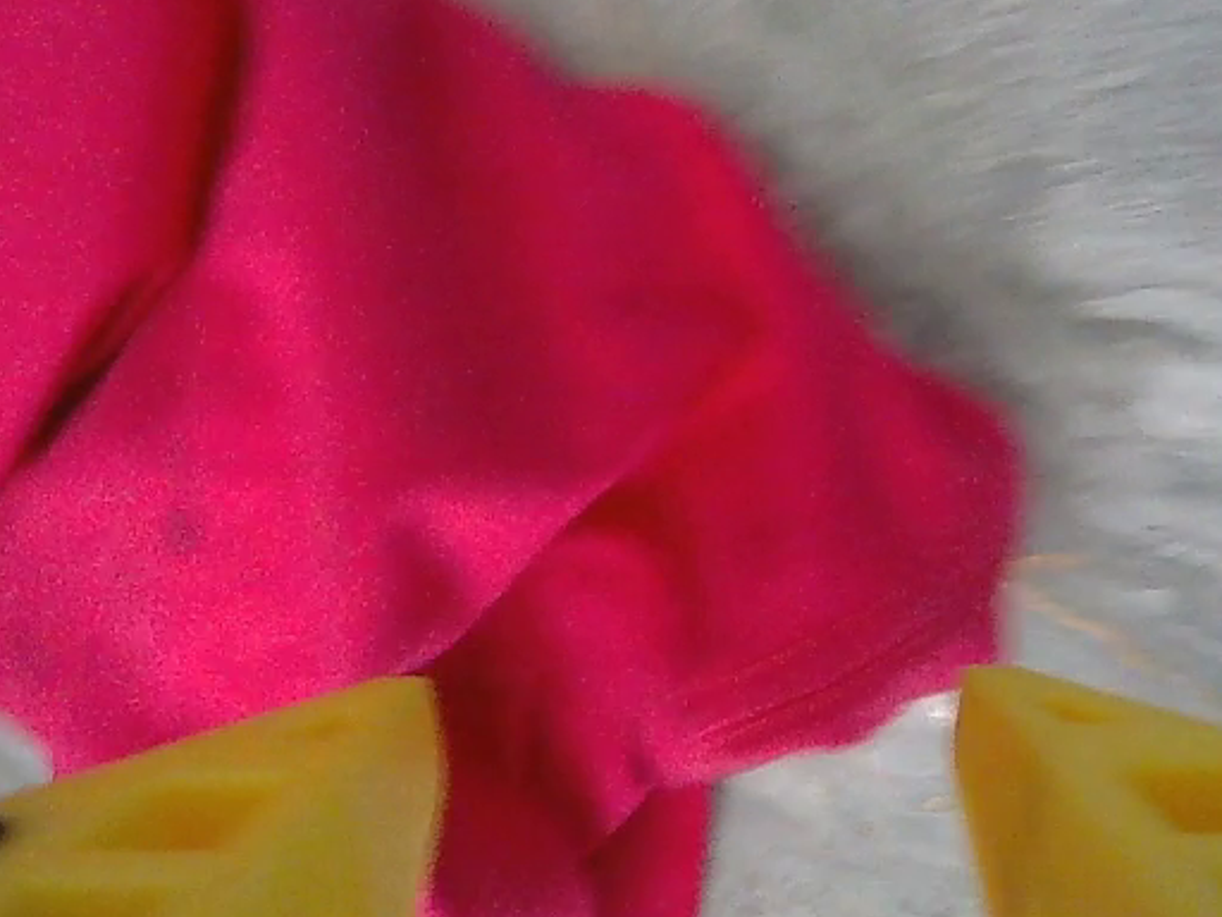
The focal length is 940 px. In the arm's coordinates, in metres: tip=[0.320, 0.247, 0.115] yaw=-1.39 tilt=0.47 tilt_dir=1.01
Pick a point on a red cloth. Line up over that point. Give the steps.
Red cloth: pixel (361, 345)
Where the gripper would land: (866, 479)
Error right in the picture ≈ -0.068 m
Error up in the picture ≈ 0.032 m
Picture right, in the arm's axes = (cos(yaw), sin(yaw)) = (cos(-1.39), sin(-1.39)) = (0.180, -0.984)
Picture up, in the arm's axes = (-sin(yaw), cos(yaw)) = (0.984, 0.180)
Move = error right × picture right + error up × picture up = -0.068 × (0.180, -0.984) + 0.032 × (0.984, 0.180) = (0.019, 0.073) m
New position = tip + move = (0.320, 0.247) + (0.019, 0.073) = (0.339, 0.320) m
Distance to move = √(0.019² + 0.073²) = 0.075 m
Lined up to begin with (within 0.02 m)? 0.075 ≥ 0.02, so no
